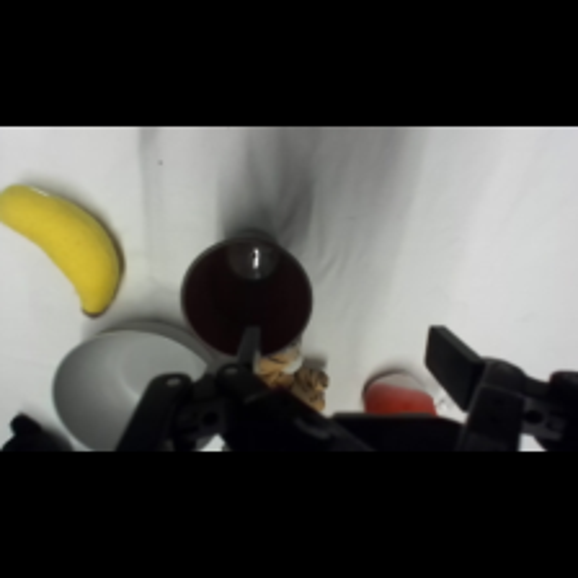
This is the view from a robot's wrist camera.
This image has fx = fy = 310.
**In this picture, how far from the camera is the yellow crescent at x=76, y=249?
A: 0.288 m
B: 0.195 m
C: 0.426 m**
A

**How far away from the viewer does the spot at x=138, y=308 sit?
A: 0.354 m
B: 0.752 m**
A

**Report the depth value at the spot at x=535, y=292.
A: 0.378 m
B: 0.813 m**
A

**Give me the depth of the spot at x=58, y=295.
A: 0.745 m
B: 3.501 m
C: 1.615 m
D: 0.344 m**
D

**How far back from the lens is the spot at x=494, y=326?
A: 0.392 m
B: 0.620 m**
A

